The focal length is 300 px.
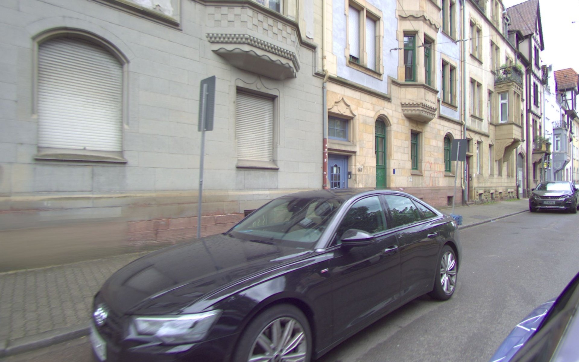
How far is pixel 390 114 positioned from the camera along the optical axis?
12014 millimetres

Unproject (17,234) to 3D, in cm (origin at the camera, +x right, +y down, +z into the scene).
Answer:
(-421, 86, 470)

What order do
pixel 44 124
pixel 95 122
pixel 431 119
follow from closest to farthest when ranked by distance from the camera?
pixel 44 124 → pixel 95 122 → pixel 431 119

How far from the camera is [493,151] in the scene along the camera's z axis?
21.1 m

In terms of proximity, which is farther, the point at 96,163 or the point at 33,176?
the point at 96,163

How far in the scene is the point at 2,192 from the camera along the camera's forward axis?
464 cm

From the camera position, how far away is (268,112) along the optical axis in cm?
827

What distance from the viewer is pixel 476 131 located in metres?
18.4

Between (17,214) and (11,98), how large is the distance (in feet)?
5.77

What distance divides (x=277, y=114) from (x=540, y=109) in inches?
1304

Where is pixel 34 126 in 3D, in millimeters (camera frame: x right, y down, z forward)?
(-4101, -806, 4887)

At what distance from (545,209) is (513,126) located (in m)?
6.86

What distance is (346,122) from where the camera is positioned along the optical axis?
10723 mm

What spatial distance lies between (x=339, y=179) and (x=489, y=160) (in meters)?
15.3

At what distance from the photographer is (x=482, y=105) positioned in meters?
19.5

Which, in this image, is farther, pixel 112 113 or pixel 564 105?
pixel 564 105

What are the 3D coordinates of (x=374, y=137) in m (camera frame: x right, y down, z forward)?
(3.79, -1.66, 12.82)

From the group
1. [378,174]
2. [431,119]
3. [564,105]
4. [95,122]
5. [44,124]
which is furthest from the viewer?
[564,105]

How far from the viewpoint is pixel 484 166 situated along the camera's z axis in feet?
64.0

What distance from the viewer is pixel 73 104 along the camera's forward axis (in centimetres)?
540

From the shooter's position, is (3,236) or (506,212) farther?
(506,212)

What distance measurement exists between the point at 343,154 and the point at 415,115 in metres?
4.60

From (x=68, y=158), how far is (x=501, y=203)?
74.8 feet
